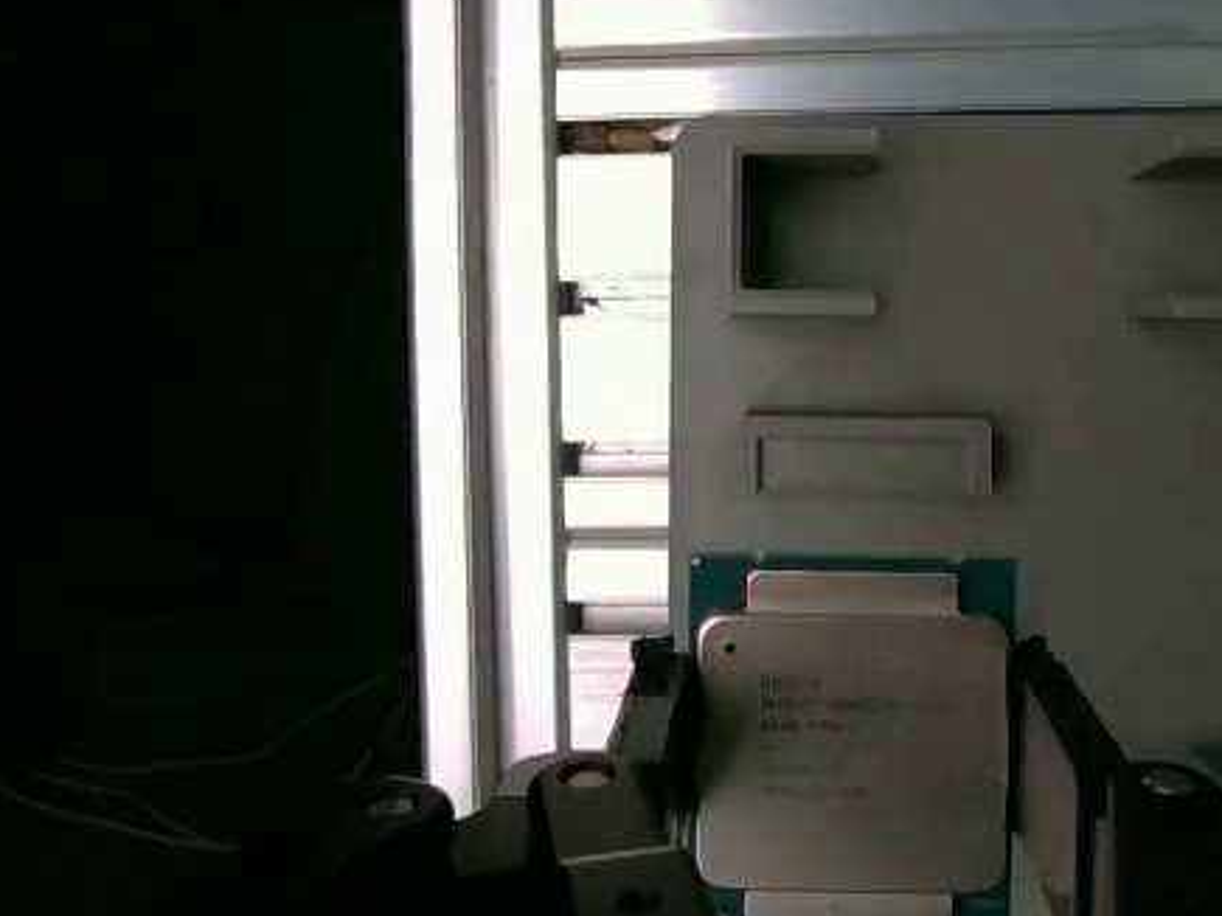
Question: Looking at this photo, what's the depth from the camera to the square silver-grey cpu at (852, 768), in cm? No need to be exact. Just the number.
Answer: 15

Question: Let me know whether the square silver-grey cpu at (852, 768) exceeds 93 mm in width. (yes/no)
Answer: no

